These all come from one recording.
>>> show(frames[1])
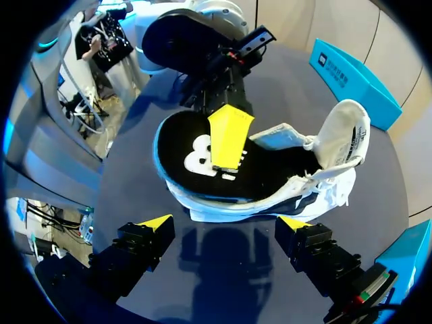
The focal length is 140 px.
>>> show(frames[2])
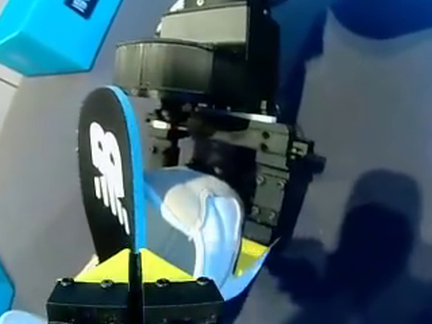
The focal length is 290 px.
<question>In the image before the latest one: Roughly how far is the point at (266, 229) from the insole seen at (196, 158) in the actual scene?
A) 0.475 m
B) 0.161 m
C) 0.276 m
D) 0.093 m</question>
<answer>B)</answer>
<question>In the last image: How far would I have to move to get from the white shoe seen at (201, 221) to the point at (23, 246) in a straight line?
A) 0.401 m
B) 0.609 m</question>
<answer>A)</answer>
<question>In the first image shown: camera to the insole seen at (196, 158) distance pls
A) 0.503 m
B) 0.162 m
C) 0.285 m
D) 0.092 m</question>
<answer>D)</answer>
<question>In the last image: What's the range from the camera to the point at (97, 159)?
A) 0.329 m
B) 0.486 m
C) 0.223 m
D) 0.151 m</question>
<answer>D)</answer>
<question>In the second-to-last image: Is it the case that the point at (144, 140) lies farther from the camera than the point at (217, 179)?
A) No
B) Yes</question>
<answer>B)</answer>
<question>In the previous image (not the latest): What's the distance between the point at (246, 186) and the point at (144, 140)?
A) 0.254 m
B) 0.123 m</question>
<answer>A)</answer>
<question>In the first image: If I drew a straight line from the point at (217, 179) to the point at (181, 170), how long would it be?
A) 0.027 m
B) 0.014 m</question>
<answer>A)</answer>
